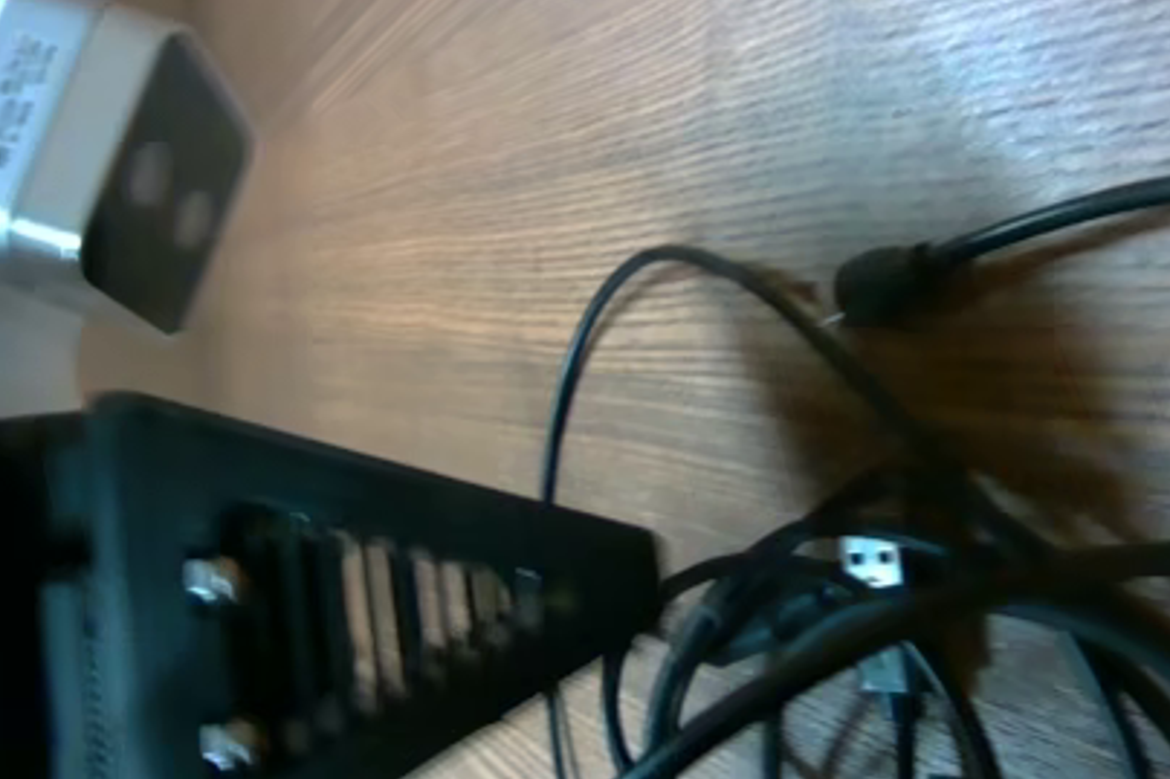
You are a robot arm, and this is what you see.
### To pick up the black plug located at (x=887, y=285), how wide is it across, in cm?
1.2 centimeters

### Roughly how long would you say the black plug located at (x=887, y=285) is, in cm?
1.9 centimeters

